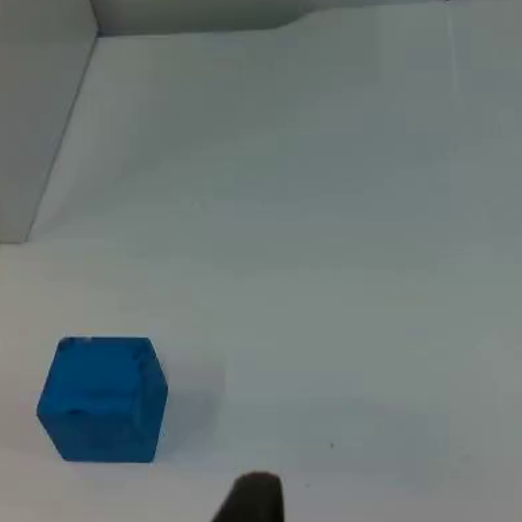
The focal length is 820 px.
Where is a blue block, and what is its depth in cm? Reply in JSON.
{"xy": [102, 398], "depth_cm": 41.9}
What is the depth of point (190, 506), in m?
0.432
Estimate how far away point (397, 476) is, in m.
0.437
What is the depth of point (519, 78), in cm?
66.2
